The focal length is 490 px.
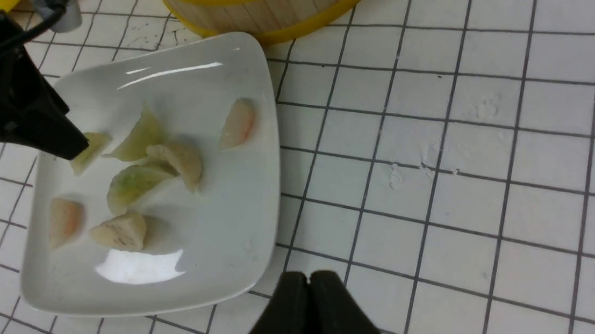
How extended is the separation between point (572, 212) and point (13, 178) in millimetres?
500

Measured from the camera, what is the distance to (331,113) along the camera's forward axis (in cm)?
39.5

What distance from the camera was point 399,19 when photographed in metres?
0.407

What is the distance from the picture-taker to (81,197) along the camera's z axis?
1.472 ft

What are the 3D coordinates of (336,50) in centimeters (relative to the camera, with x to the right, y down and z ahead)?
(3.2, -9.8, 41.4)

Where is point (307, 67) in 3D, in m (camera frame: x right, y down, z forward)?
(0.009, -0.085, 0.417)

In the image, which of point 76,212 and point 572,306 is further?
point 76,212

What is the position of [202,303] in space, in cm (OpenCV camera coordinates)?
(-7.0, 10.0, 35.5)

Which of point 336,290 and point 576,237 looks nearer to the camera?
point 336,290

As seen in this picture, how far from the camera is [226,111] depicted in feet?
1.382

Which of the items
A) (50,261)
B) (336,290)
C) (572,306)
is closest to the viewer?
(336,290)

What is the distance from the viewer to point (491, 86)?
1.195 ft

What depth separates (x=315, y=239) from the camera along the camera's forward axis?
1.197 feet

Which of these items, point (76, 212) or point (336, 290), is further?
point (76, 212)

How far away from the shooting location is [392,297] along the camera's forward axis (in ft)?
1.097

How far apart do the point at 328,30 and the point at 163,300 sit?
0.262 metres

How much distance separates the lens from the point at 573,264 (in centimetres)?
30.7

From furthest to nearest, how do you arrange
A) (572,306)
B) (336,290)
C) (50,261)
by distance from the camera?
(50,261), (572,306), (336,290)

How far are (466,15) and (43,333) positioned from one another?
443mm

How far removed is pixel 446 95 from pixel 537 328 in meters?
0.173

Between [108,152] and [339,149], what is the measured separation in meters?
0.220

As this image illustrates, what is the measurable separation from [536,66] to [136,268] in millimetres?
348

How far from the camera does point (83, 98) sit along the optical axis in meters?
0.477
